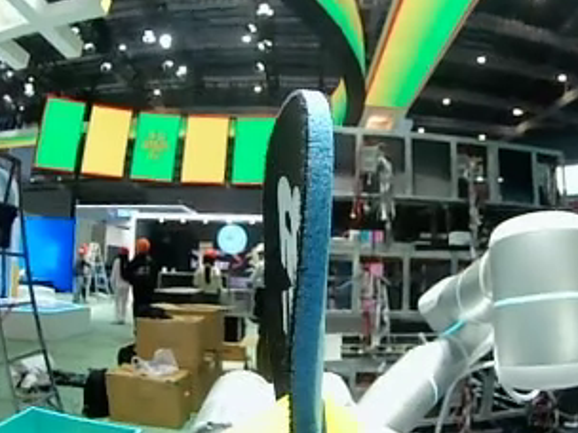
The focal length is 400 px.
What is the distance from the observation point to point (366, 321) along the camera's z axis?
2333 millimetres

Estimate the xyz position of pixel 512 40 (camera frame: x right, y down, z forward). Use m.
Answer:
(3.291, -2.773, 5.022)

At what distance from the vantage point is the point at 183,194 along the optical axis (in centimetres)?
693.1

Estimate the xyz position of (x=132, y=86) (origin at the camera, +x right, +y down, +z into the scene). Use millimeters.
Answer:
(-2935, -2447, 6837)

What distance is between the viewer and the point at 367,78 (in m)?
6.069

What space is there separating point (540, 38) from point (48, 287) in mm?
9110

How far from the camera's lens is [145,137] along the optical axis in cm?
703.3

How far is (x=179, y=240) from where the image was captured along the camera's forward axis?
21.076 feet

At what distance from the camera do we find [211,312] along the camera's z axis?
11.755ft

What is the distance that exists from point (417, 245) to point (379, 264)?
263 millimetres

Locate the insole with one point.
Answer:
(299, 274)

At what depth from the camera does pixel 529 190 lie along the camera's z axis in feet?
7.694

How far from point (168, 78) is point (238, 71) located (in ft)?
4.433

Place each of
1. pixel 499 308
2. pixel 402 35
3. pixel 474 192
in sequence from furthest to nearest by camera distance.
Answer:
pixel 402 35
pixel 474 192
pixel 499 308

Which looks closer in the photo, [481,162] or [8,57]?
[481,162]

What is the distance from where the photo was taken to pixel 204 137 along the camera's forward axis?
7.147 m

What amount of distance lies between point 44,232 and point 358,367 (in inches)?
257.75

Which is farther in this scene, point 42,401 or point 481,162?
point 42,401
